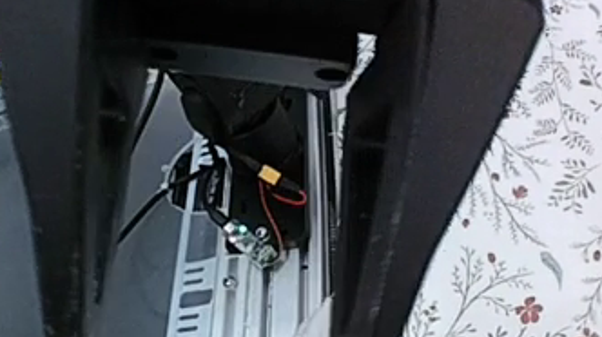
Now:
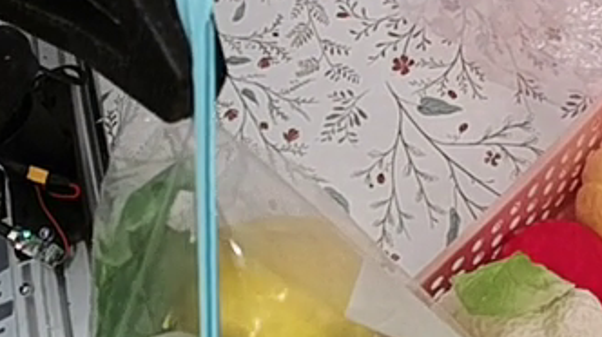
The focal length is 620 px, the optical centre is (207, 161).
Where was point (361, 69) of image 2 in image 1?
[596, 142]
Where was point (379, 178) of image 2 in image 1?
[596, 255]
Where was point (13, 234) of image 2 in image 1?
[230, 226]
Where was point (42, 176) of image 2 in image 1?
[274, 177]
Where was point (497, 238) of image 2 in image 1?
out of view
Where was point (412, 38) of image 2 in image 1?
out of view
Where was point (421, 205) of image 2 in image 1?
out of view
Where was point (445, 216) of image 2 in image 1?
out of view
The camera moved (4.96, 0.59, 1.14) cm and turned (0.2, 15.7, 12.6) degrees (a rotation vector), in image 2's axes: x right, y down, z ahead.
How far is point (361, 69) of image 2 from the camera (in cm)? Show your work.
Same point in image 1: (596, 142)
Lens distortion: too large to triangulate
Estimated depth ≈ 47.3 cm
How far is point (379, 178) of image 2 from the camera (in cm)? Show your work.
Same point in image 1: (596, 255)
Lens distortion: too large to triangulate
Estimated depth ≈ 41.7 cm
